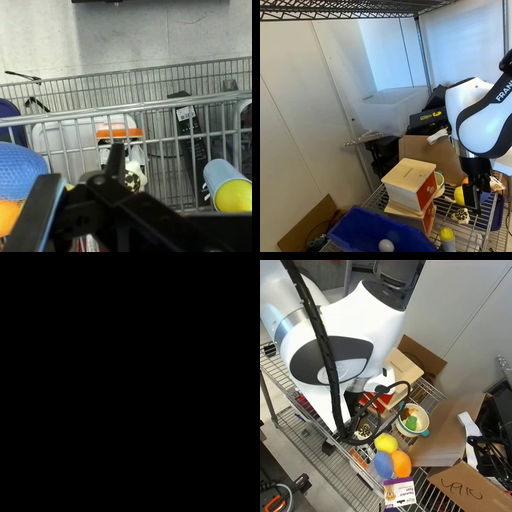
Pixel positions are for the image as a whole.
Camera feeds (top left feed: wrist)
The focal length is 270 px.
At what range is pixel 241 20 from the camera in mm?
956

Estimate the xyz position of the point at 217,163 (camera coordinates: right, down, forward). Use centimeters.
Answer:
(11.4, 4.7, 33.1)

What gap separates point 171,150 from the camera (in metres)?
1.042

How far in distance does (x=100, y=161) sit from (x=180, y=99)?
0.413 m

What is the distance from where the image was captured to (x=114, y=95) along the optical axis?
3.264 feet

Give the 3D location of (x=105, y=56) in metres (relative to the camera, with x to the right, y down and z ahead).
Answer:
(-0.075, -0.256, 1.010)

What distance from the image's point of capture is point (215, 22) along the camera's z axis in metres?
0.963

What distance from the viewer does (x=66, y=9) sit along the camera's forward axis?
0.977m

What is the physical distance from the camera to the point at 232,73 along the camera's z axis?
926 mm

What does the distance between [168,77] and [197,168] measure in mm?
335

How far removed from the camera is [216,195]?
282mm

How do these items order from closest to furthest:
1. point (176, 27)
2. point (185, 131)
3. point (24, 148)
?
point (24, 148) → point (185, 131) → point (176, 27)

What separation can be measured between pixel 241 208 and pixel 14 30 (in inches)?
38.89

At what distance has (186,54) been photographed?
0.994m

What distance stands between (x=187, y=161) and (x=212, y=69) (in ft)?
1.088

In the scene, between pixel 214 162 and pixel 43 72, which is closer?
pixel 214 162

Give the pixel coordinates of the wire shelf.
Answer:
(151, 106)

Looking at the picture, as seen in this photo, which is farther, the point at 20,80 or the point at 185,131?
the point at 20,80
